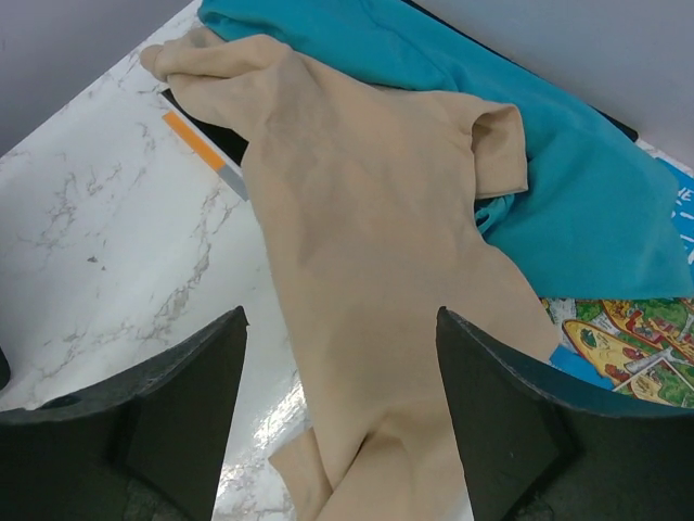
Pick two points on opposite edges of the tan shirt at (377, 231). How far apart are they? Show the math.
Actual size ~ 27.6 cm
Edge pixels: (323, 64), (461, 490)
Size in pixels = sqrt((461 - 323)**2 + (490 - 64)**2) = 448 px
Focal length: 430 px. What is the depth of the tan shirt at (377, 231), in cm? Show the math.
Depth = focal length * actual size / size in pixels = 430 * 27.6 / 448 = 26.5 cm
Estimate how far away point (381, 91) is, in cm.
31.5
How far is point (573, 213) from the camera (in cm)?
24.9
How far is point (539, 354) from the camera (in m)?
0.215
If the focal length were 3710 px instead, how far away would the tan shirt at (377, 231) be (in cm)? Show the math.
Depth = focal length * actual size / size in pixels = 3710 * 27.6 / 448 = 228.6 cm
